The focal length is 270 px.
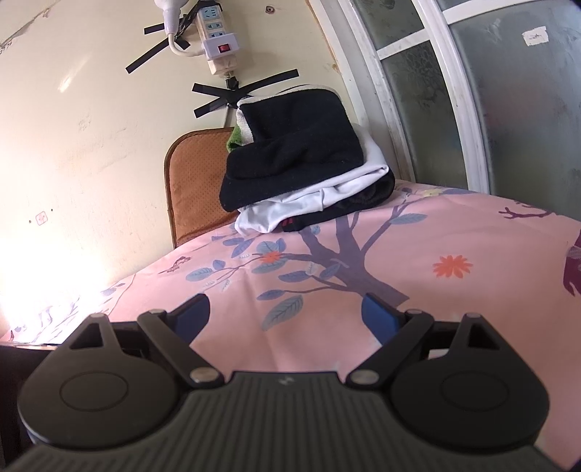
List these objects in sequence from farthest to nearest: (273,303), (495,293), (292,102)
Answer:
(292,102)
(273,303)
(495,293)

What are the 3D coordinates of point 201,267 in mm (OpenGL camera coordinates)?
(-121, -47, -367)

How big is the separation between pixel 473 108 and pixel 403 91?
0.672 feet

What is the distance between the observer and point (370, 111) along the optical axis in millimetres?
531

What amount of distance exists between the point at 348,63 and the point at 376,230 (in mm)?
413

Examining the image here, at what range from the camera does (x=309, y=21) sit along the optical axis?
1.560ft

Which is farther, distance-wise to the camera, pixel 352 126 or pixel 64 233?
pixel 64 233

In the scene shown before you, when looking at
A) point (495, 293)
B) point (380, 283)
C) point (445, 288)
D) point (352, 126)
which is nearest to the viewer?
point (495, 293)

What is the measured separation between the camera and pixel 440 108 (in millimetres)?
387

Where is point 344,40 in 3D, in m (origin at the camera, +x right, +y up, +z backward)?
(0.124, 0.418, -0.467)

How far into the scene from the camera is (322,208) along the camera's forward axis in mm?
329

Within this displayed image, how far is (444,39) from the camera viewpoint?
0.26 meters

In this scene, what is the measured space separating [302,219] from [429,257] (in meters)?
0.18

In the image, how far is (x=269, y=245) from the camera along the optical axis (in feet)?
1.13

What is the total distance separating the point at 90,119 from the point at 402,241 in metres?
0.58

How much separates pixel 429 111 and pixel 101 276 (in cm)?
74.5

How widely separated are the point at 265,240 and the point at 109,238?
35.7 centimetres

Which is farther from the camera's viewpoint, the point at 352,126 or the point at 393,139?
the point at 393,139

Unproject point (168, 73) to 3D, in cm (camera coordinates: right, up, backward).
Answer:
(-23.4, 31.6, -42.8)

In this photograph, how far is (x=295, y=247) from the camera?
1.053 ft

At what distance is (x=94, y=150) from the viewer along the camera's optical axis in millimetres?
420

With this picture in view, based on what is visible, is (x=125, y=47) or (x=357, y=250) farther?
(x=125, y=47)

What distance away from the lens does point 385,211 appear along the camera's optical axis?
1.034 feet
